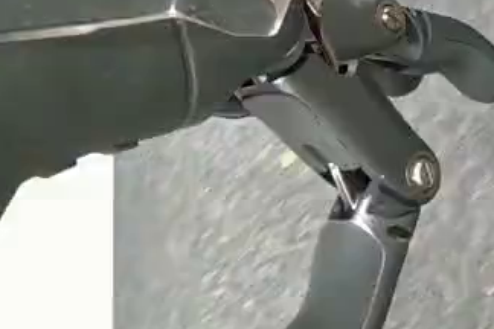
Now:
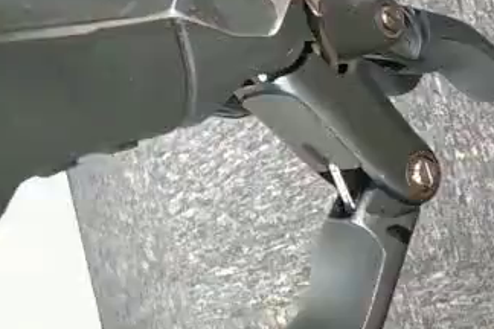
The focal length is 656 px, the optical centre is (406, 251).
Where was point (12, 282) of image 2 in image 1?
[39, 328]
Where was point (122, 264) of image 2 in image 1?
out of view
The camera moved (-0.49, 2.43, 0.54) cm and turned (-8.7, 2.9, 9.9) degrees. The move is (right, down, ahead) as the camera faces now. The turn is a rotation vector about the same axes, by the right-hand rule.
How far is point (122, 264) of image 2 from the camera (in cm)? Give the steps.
Match in image 1: out of view, so can't triangulate
Depth by eye ≈ 116.6 cm
